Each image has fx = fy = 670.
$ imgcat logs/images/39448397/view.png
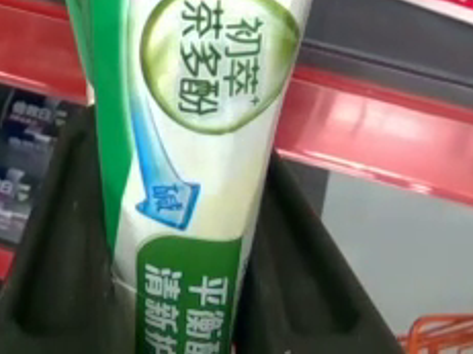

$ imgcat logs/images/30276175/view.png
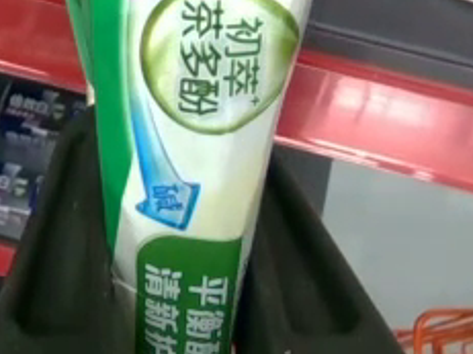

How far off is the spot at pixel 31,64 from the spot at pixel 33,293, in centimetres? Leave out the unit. 21.3
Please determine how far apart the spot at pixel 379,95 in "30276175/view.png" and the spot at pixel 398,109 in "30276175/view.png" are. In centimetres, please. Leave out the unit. 1.0
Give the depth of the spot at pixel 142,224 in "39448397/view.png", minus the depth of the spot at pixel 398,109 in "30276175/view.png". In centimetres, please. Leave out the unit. -19.8
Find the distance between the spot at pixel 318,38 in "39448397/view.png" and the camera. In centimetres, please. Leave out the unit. 28.2
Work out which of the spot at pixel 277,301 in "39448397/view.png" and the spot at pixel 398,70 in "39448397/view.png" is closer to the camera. spot at pixel 277,301 in "39448397/view.png"
